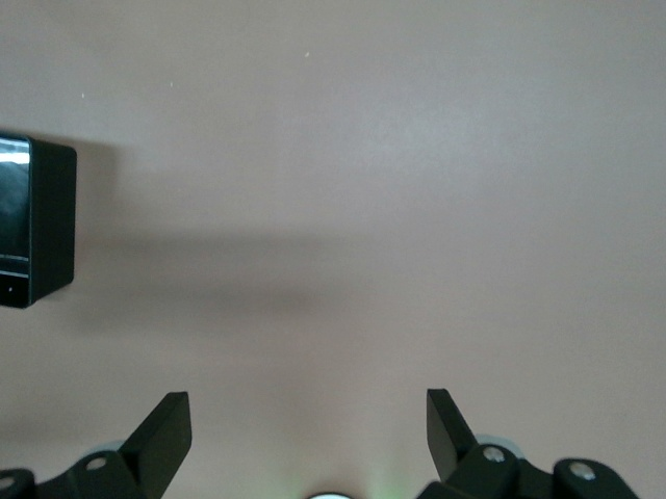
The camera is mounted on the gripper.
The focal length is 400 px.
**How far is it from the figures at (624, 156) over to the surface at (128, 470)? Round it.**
not in the image

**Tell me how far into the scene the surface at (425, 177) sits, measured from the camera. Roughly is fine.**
597 millimeters

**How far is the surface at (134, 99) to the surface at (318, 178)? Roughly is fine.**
303 millimeters

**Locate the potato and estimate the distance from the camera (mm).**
no potato visible

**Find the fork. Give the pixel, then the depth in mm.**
no fork visible

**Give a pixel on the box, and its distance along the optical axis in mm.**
(36, 225), 548 millimeters

